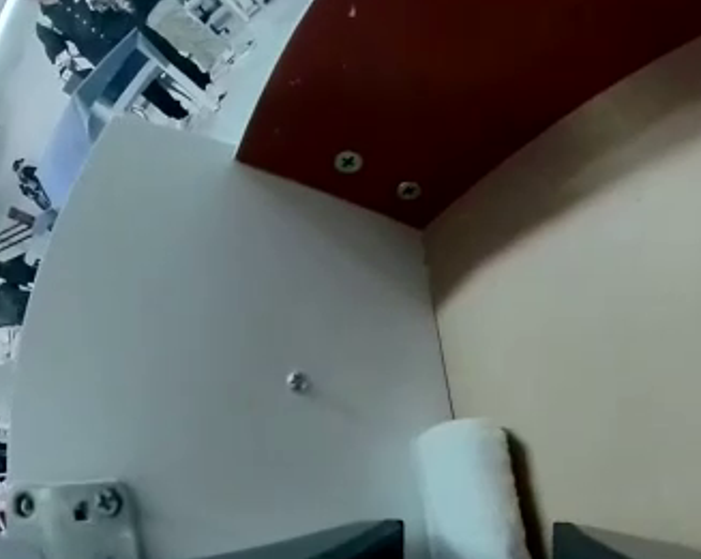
Q: Say how far the small white roll seen at 481,530 is from the white side wall seen at 226,324. In cm, please. No need to be exact.
A: about 10 cm
Q: How far into the scene is pixel 440,405, counting from the camera? In cm, please. No need to be exact.
A: about 12 cm
Q: Pixel 264,200 or the small white roll seen at 481,530: which one is farther away from the camera?
A: pixel 264,200
Q: Looking at this photo, is pixel 680,313 or pixel 356,470 farther from where the picture was taken?
A: pixel 356,470
